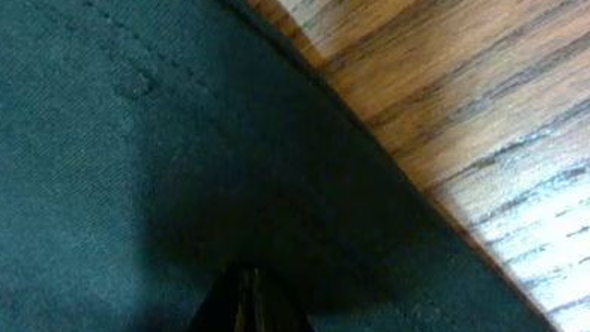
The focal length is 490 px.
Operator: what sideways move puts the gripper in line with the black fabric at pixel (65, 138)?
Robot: Left: 3.3 centimetres
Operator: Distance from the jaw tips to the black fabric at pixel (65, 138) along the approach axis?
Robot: 0.5 centimetres
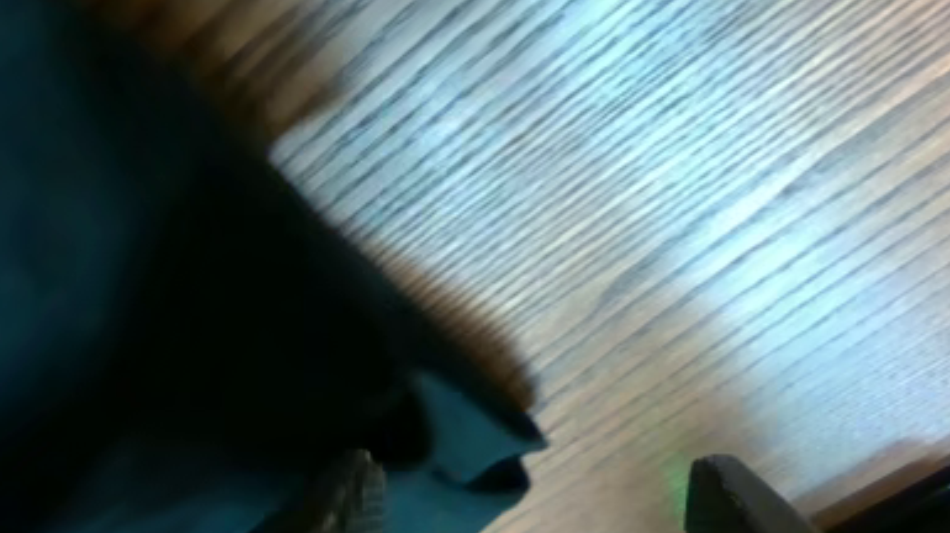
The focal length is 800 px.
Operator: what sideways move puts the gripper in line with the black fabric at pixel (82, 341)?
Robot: Left: 8.0 centimetres
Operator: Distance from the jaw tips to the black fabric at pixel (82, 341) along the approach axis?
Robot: 4.6 centimetres
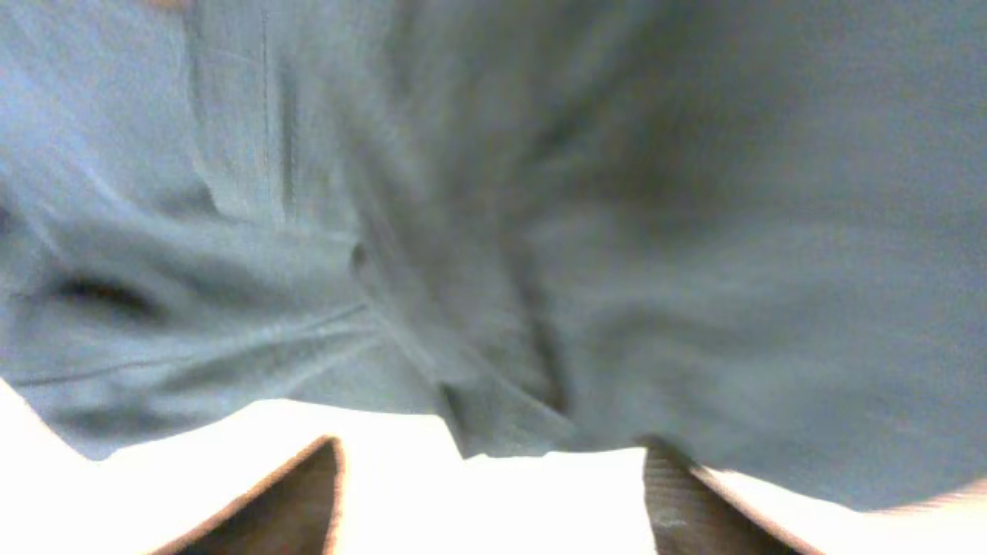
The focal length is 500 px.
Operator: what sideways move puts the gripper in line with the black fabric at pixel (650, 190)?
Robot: Right: 4.8 centimetres
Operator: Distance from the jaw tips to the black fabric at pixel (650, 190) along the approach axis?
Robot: 7.4 centimetres
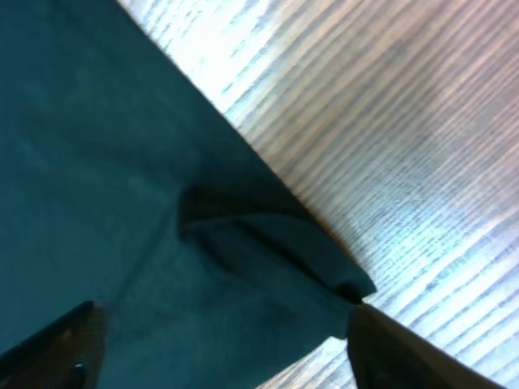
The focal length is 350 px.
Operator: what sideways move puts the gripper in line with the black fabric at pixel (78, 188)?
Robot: Left: 8.3 centimetres
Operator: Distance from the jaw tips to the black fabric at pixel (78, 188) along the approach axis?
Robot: 10.7 centimetres
